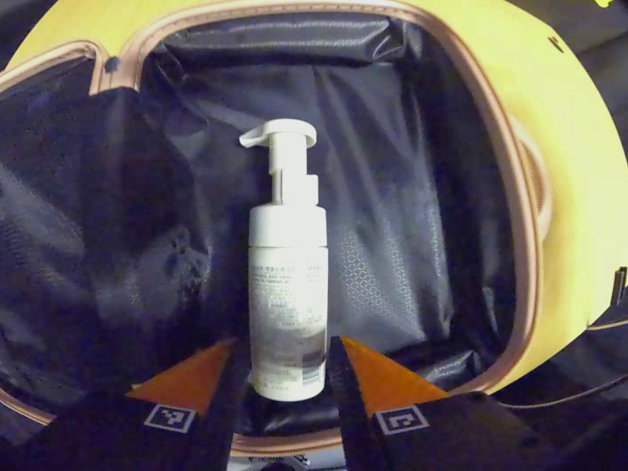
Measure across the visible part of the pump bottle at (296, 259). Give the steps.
True size ~ 3.8 cm
Edge pixels: (249, 262), (328, 258)
Apparent size = sqrt((328 - 249)**2 + (262 - 258)**2) = 79 px
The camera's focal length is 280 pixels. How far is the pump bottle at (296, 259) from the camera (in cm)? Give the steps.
Depth = focal length * true size / apparent size = 280 * 3.8 / 79 = 13.5 cm
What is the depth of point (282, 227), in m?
0.13
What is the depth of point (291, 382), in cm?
11.9
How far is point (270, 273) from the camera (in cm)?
12.6
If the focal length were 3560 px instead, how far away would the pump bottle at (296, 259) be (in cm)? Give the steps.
Depth = focal length * true size / apparent size = 3560 * 3.8 / 79 = 171.2 cm
